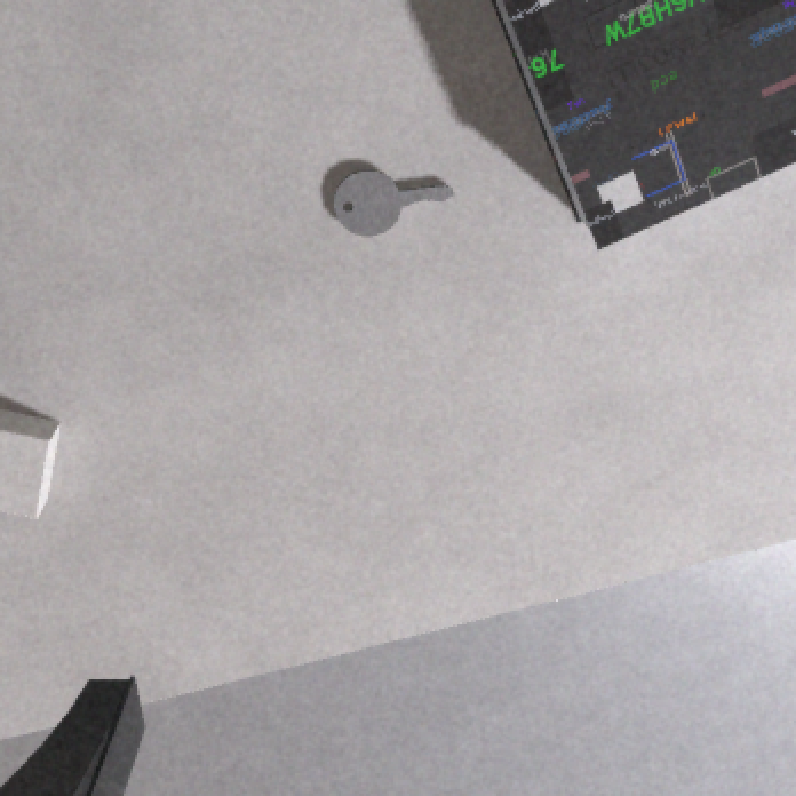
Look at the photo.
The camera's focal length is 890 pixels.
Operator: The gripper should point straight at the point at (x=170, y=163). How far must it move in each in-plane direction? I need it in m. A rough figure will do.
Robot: It needs 0.11 m to the left and 0.02 m up.
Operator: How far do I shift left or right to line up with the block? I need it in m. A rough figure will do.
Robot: 0.18 m to the left.
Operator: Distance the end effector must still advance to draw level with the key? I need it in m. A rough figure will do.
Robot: 0.25 m from the fingertips.
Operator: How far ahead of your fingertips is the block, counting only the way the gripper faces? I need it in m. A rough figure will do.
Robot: Approximately 0.22 m.
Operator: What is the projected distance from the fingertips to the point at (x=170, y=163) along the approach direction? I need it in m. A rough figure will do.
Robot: I'd say 0.25 m.
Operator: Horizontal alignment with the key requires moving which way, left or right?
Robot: Going by the photo, left.
